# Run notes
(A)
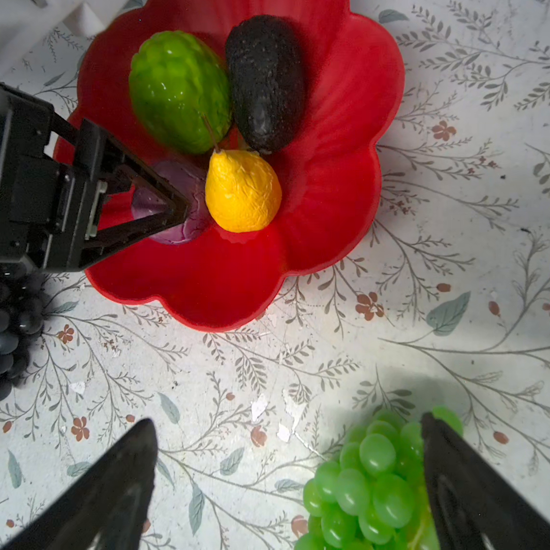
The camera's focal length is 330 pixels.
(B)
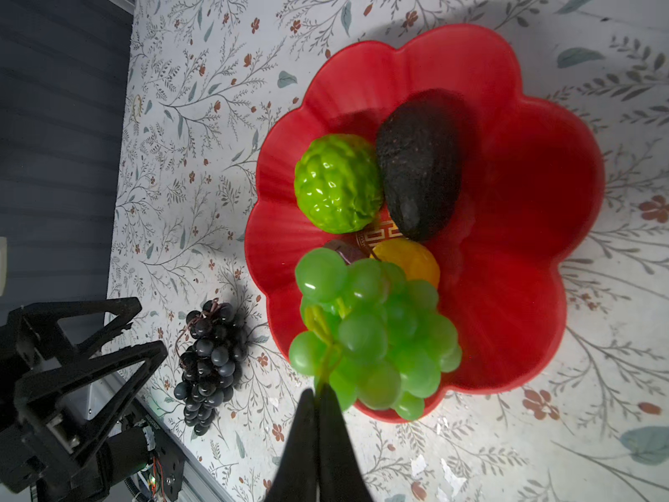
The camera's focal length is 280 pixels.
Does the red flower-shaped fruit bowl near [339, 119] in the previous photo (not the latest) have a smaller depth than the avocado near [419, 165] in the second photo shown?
no

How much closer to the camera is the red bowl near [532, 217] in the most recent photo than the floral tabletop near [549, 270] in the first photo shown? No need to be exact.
36 millimetres

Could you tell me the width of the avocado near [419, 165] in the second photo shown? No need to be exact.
52 millimetres

